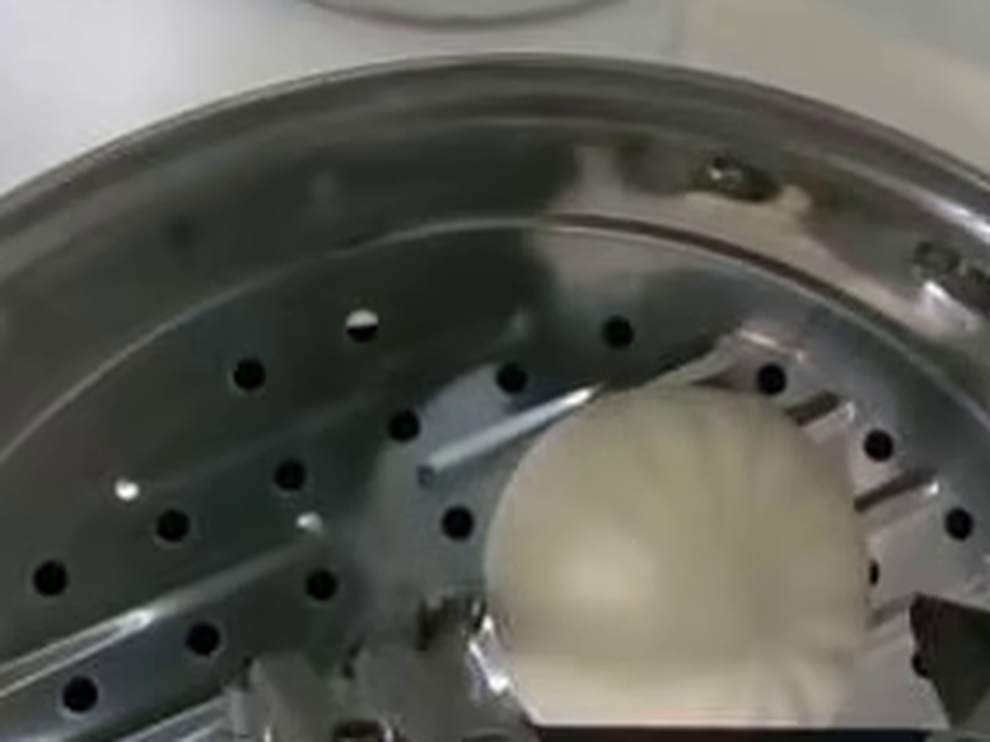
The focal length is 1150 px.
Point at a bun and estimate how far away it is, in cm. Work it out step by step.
Location: (673, 561)
Edges: (488, 553), (869, 553)
Apparent size = 869 − 488 = 381 px
Actual size ≈ 8.1 cm
Depth = focal length × actual size ÷ apparent size = 1150 × 8.1 ÷ 381 = 24.4 cm
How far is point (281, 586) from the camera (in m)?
0.23
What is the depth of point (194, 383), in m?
0.23
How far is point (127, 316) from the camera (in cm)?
21.7
